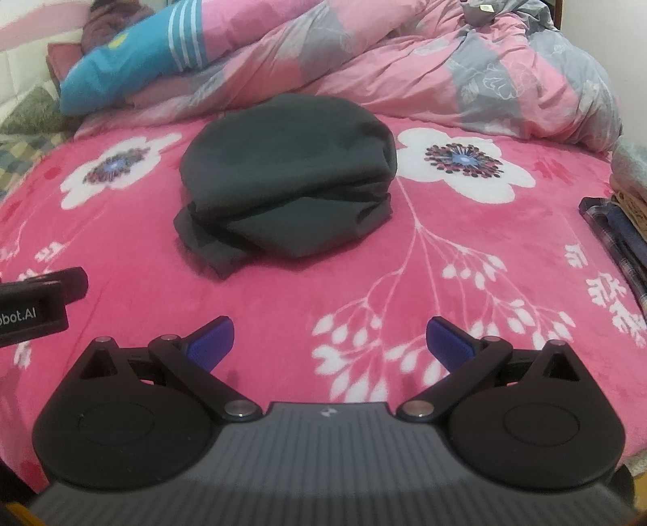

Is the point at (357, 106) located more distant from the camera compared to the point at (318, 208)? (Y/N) Y.
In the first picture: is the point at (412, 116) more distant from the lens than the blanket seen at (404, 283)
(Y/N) Y.
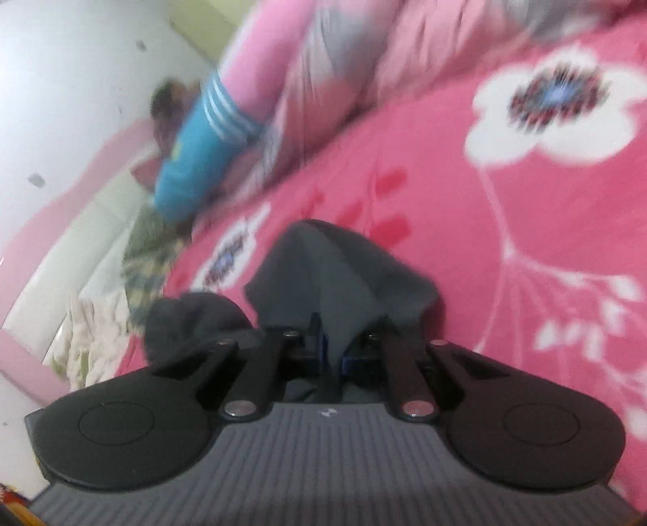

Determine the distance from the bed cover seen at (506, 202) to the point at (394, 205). 4.7 inches.
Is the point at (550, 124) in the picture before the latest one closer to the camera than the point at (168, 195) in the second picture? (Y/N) Y.
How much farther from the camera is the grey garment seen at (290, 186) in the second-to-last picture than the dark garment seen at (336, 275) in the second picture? 3.7 inches.
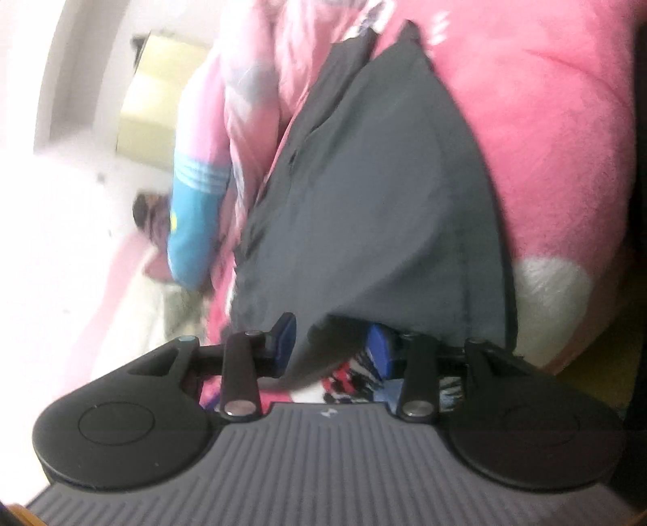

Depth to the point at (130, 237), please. 53.7 inches.
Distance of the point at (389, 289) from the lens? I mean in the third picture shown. 4.7 inches.
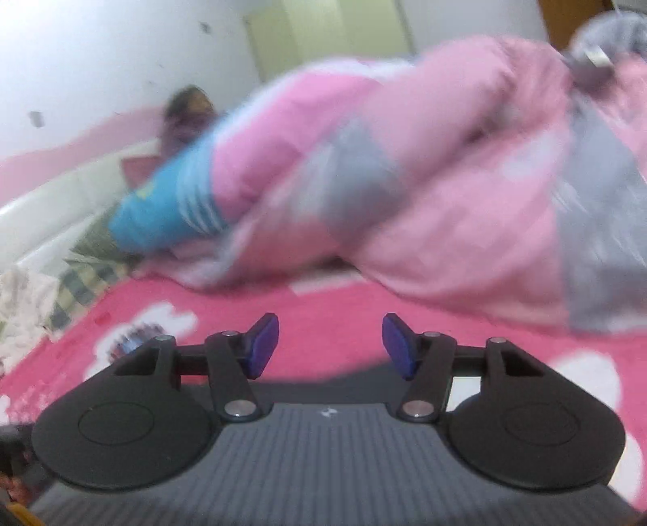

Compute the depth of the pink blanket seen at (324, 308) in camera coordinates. 11.0 inches.
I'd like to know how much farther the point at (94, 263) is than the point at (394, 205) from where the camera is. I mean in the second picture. 21.2 inches.
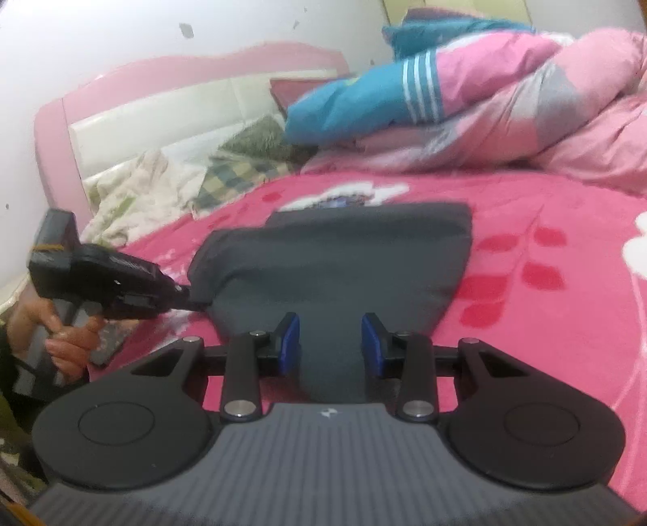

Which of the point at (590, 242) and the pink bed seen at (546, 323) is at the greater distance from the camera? The point at (590, 242).
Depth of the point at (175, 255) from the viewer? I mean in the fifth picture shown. 19.4 inches.
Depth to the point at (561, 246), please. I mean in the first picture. 10.3 inches.
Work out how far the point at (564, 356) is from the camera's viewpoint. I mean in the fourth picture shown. 6.8 inches.
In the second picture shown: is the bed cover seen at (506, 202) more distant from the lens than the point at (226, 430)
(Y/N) Y.
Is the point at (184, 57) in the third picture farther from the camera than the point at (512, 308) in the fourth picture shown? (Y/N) Y.
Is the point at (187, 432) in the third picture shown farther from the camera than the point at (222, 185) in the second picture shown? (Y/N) N.
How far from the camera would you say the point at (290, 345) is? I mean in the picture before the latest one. 9.6 inches.
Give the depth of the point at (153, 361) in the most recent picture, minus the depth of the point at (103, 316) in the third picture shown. -36.4 inches.
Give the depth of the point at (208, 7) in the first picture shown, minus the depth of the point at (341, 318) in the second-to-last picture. 7.1 inches.
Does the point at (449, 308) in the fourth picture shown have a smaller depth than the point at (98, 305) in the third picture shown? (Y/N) Y.
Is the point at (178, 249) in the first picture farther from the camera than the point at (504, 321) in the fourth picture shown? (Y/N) Y.
